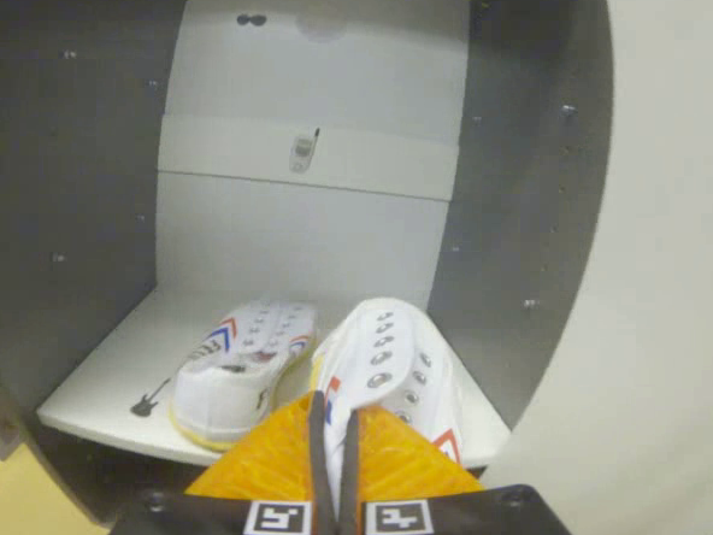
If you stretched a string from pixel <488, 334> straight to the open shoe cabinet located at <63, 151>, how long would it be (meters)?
It comes to 0.381 m.
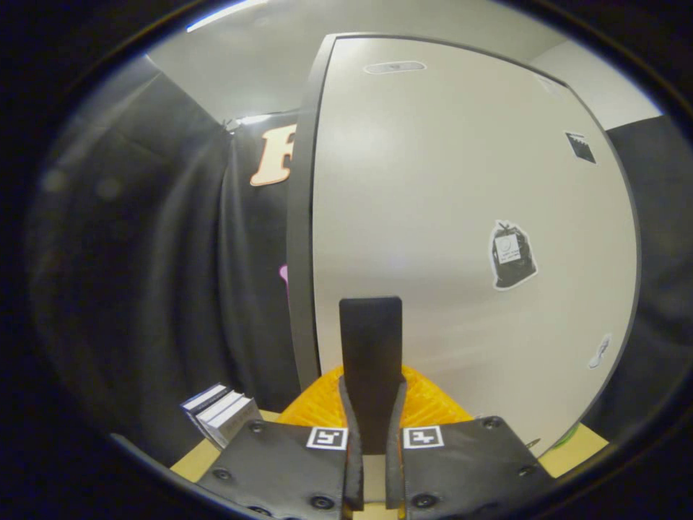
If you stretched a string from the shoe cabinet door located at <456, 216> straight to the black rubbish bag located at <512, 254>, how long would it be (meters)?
It comes to 0.048 m.
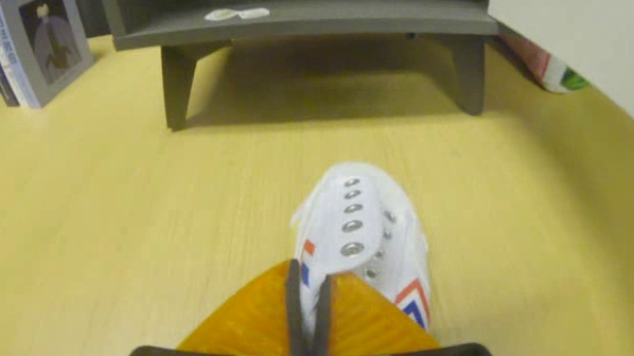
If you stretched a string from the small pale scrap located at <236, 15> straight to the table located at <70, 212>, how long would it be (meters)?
It comes to 0.264 m.
